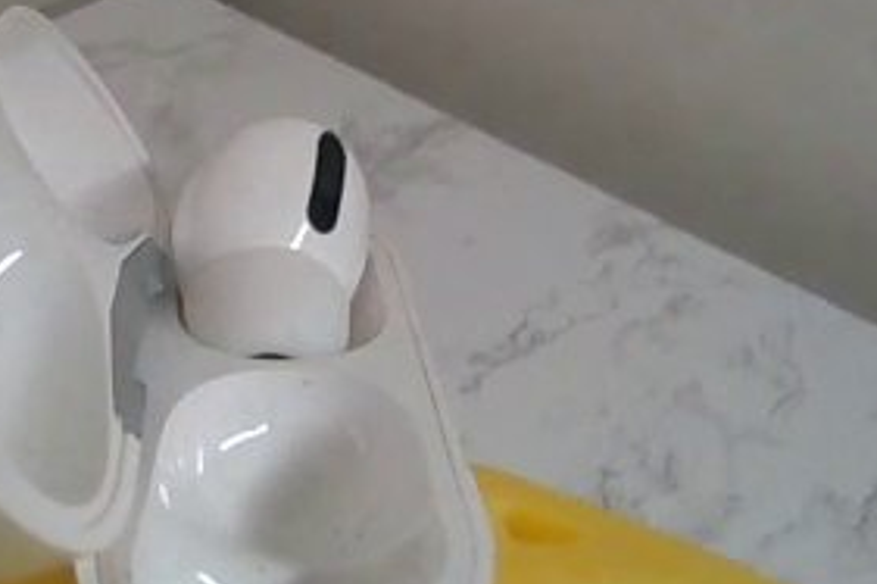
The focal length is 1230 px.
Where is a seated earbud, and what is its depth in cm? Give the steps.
Location: (273, 229)
Opposite edges: (170, 238), (369, 238)
Size in pixels = 369 − 170 = 199 px
Real size ≈ 1.5 cm
Depth = focal length × real size / size in pixels = 1230 × 1.5 / 199 = 9.3 cm
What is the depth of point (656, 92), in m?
0.734
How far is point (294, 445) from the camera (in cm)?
7.1
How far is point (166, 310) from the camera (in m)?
0.086
